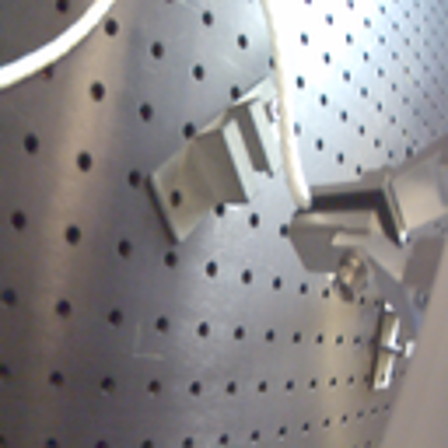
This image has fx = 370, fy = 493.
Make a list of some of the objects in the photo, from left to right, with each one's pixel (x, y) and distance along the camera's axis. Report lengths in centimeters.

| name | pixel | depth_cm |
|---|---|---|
| gray metal bracket | [222, 162] | 17.0 |
| gray metal bracket | [390, 348] | 28.8 |

